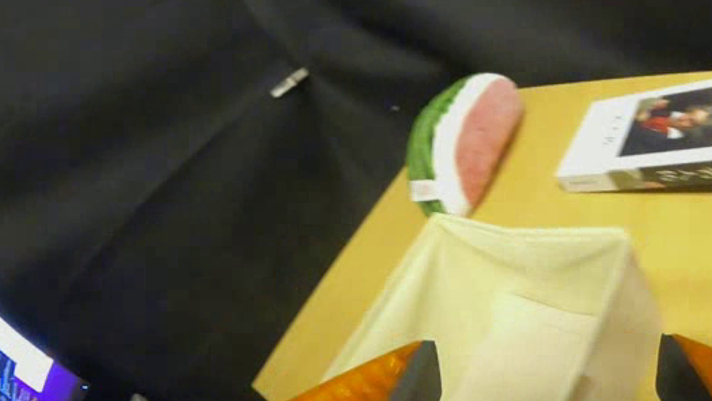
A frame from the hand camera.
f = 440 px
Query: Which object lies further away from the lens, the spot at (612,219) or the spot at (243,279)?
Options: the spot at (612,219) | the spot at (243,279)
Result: the spot at (243,279)
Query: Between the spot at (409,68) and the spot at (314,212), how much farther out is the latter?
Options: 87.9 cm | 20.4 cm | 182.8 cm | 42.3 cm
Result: 20.4 cm
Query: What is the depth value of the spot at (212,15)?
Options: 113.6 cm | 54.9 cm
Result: 113.6 cm
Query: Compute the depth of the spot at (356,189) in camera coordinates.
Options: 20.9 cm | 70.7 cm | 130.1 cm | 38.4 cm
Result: 130.1 cm
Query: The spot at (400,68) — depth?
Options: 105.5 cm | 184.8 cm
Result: 105.5 cm
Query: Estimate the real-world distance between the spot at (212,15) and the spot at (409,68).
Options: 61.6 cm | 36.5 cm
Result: 61.6 cm
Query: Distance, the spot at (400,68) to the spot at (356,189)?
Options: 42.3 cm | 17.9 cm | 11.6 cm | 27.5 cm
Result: 42.3 cm
